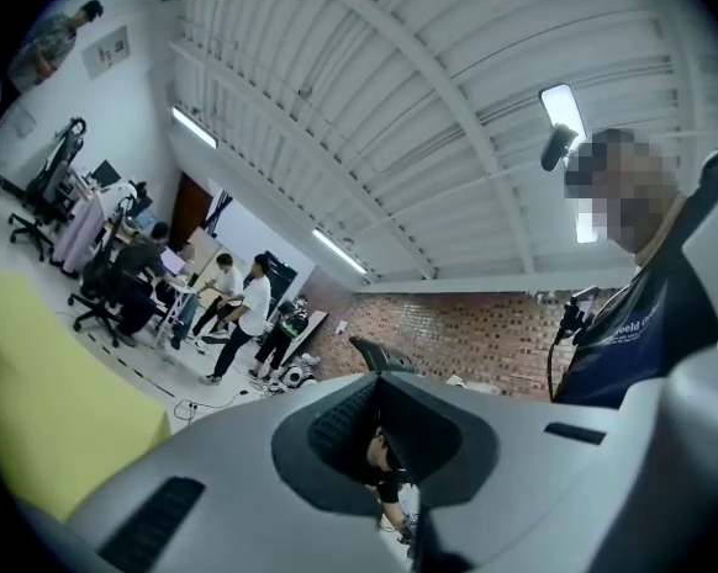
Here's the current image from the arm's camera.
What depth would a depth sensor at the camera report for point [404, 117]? 1.3 metres
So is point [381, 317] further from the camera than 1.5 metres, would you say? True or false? True
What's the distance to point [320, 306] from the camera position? 5.9 metres
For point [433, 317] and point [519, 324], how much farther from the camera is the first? 1.0 metres
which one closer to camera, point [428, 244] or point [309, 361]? Point [428, 244]
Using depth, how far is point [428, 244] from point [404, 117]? 1.7 metres
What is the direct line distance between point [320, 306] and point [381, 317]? 3.0 metres
